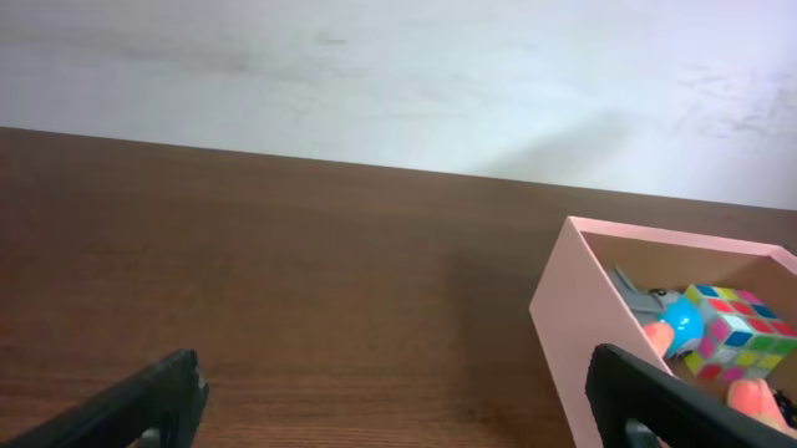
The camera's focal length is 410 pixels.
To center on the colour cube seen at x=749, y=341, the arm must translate right.
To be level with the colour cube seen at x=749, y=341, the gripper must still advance 172 mm.
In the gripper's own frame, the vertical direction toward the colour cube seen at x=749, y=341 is down.
